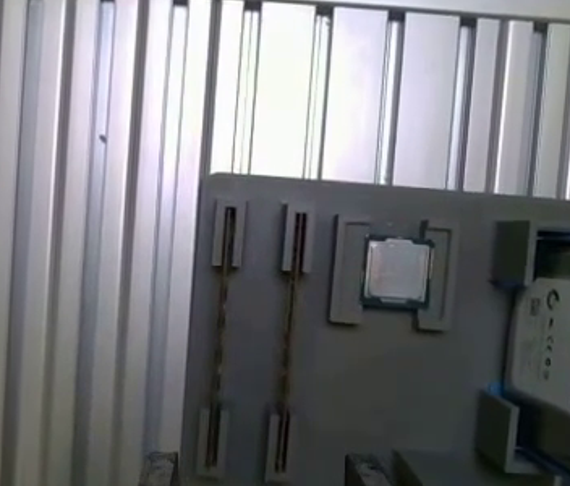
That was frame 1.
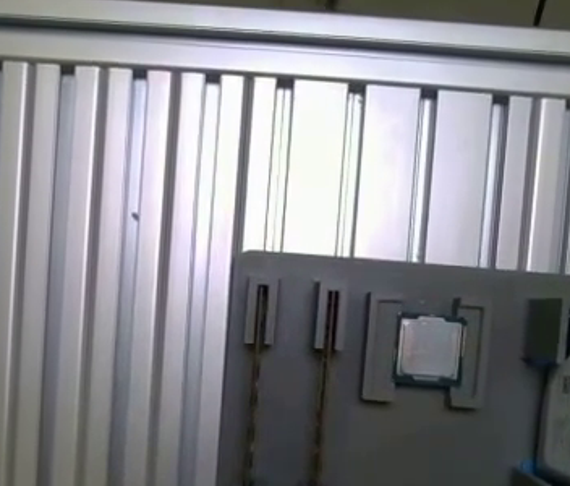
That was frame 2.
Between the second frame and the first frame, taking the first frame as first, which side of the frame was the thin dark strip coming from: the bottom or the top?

The top

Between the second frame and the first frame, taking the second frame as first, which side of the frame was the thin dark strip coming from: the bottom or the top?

The bottom

